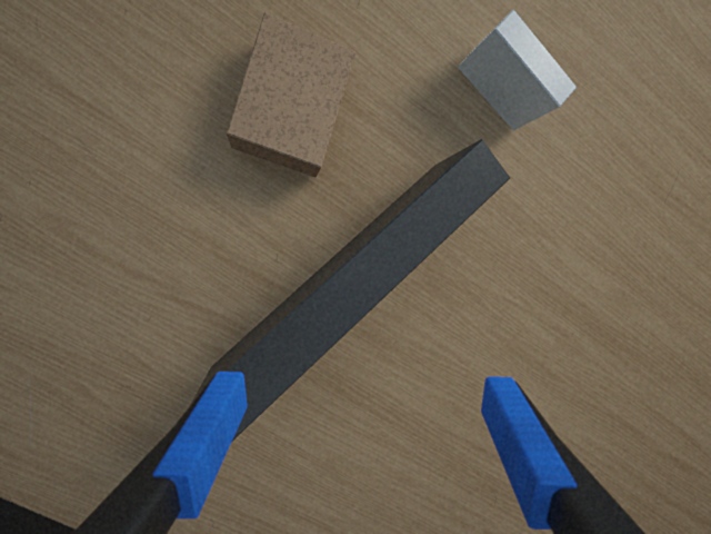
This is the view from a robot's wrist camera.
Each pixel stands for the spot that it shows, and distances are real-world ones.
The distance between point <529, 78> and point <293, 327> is 21.3 cm.
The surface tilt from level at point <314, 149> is 0 degrees.
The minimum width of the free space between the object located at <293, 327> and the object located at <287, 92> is 4.8 cm.
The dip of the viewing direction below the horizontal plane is 77 degrees.
